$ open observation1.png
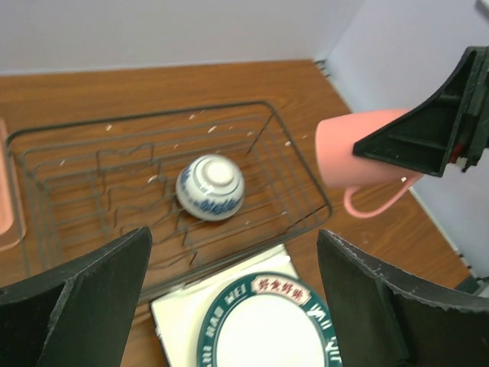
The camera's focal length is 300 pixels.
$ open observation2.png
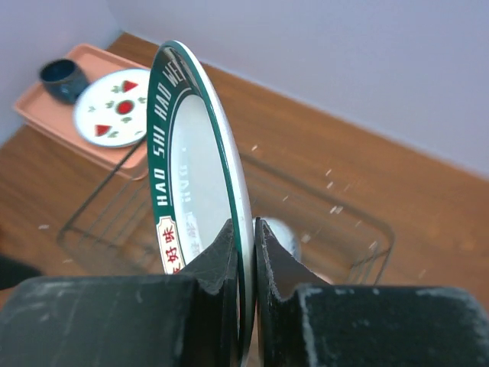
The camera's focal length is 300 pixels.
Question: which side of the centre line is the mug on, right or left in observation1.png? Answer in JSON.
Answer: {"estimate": "right"}

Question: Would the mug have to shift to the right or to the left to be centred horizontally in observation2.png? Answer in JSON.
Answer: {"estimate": "right"}

